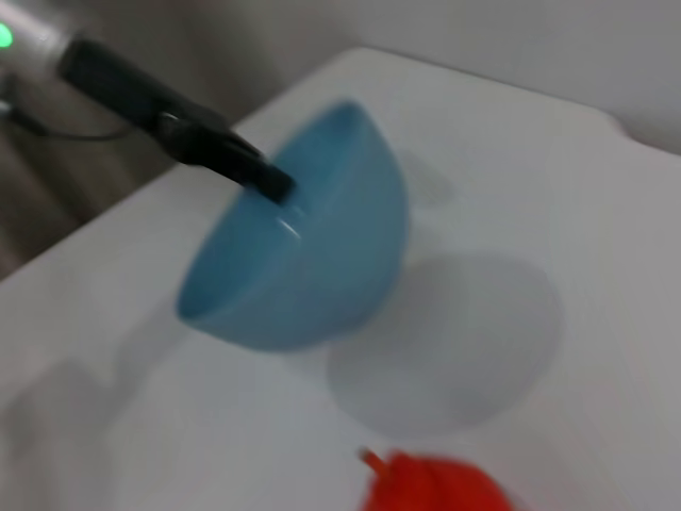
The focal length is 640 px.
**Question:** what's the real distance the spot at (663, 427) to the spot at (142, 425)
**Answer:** ~0.334 meters

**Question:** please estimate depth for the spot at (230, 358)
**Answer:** ~0.478 meters

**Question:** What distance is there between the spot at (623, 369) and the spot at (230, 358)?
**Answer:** ~0.268 meters

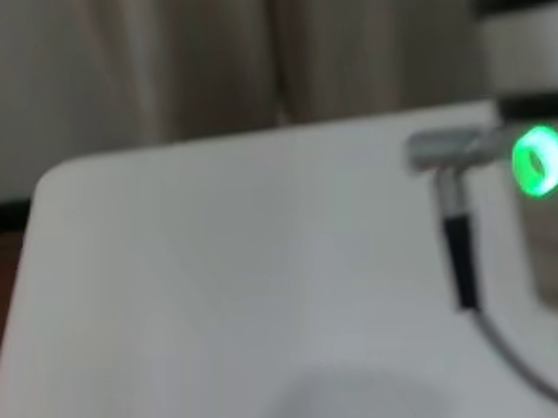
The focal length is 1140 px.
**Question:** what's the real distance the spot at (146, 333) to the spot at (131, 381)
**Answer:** ~0.033 meters

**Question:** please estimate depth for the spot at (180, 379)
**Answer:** ~0.540 meters

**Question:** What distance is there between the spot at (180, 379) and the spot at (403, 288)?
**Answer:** ~0.119 meters

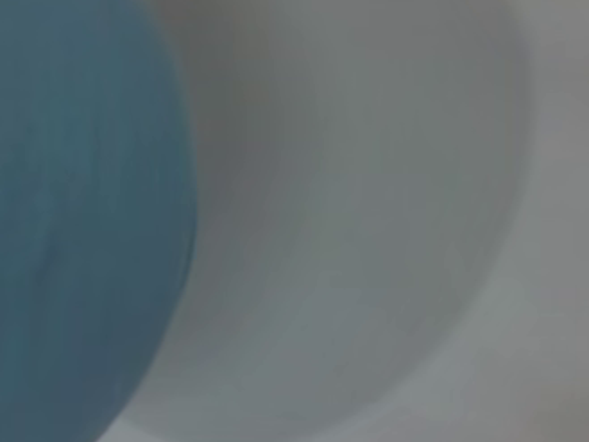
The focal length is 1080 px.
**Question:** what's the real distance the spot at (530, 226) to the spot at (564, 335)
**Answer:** ~0.026 meters

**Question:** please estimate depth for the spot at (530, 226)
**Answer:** ~0.242 meters

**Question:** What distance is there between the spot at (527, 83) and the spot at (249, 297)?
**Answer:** ~0.086 meters

